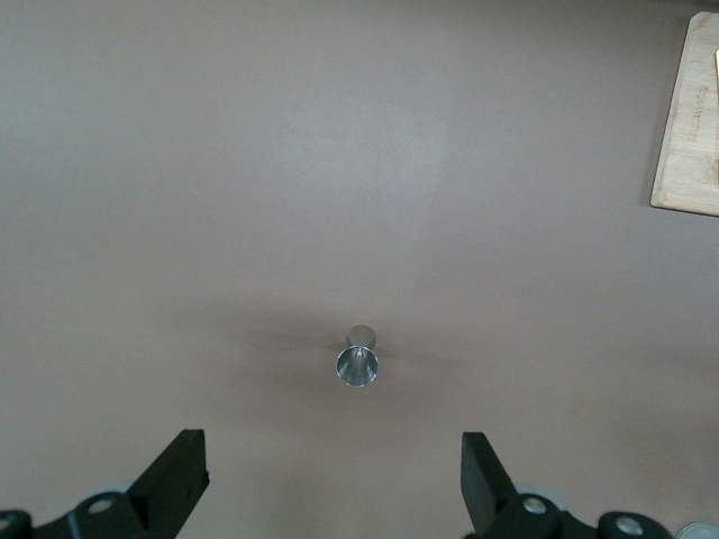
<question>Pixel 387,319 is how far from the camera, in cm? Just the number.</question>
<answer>59.9</answer>
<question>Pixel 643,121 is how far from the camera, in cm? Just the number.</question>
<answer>55.6</answer>
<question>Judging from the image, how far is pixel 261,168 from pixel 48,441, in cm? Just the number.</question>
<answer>50.6</answer>
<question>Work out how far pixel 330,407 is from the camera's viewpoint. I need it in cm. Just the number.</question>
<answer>61.9</answer>
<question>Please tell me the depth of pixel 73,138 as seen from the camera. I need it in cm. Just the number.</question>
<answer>57.0</answer>
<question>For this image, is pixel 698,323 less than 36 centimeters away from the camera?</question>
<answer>nope</answer>
